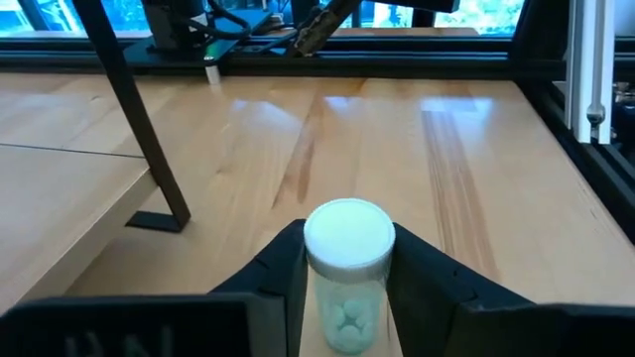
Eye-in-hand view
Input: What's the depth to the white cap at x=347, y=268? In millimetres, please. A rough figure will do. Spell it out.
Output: eighty-three millimetres
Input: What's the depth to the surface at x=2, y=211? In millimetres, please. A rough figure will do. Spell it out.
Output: one hundred thirty-one millimetres
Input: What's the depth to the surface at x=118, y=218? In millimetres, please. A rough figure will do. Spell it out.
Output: one hundred thirty-three millimetres
